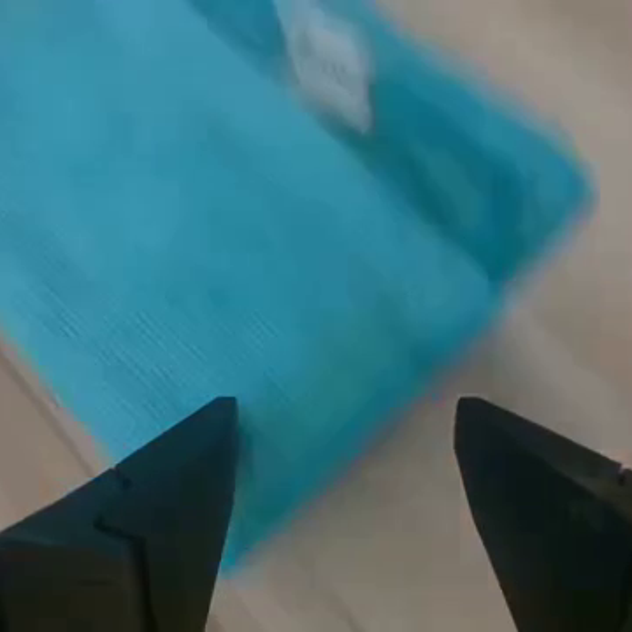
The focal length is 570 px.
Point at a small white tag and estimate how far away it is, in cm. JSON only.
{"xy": [332, 69], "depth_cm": 12.9}
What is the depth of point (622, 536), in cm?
6.0
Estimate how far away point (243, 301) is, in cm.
13.0
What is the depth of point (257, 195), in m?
0.131
